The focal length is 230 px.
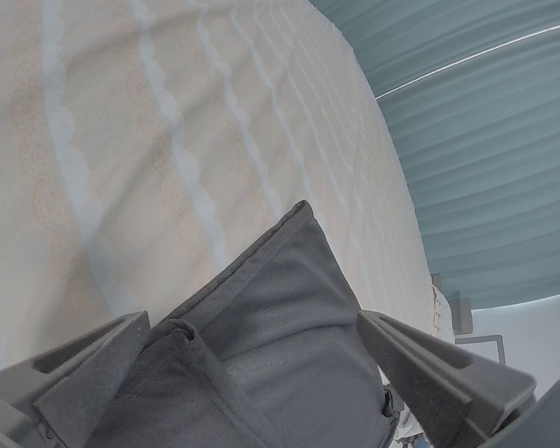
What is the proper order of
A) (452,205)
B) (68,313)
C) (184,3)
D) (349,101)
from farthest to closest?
(452,205)
(349,101)
(184,3)
(68,313)

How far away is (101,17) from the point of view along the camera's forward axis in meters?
0.098

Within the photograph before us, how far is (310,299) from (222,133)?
0.178 m

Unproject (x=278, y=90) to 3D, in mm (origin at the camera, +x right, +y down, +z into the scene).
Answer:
(1, -174, 270)

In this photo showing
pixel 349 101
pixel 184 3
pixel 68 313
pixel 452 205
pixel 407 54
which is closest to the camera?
pixel 68 313

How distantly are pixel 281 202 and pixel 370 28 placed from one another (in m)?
1.579

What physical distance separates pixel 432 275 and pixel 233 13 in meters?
2.000

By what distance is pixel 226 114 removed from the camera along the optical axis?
0.189m

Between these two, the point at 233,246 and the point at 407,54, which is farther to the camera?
the point at 407,54

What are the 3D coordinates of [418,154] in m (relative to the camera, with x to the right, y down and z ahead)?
(0.894, -0.424, 1.309)

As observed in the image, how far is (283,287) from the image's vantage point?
0.199m

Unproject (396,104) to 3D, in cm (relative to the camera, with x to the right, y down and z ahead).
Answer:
(74.9, -72.7, 124.3)

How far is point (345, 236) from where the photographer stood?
1.112ft

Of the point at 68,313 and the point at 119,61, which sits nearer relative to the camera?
the point at 68,313

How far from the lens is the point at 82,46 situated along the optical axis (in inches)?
3.53

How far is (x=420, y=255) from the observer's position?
1.018 meters

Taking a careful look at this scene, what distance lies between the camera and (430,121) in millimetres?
1185

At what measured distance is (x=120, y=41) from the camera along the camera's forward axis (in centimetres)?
11.2

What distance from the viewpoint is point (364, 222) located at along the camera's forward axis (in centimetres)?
42.3

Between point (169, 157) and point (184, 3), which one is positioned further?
point (184, 3)

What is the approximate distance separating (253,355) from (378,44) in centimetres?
166.4

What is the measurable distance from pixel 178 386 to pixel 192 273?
2.82 inches

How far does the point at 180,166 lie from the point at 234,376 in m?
0.154
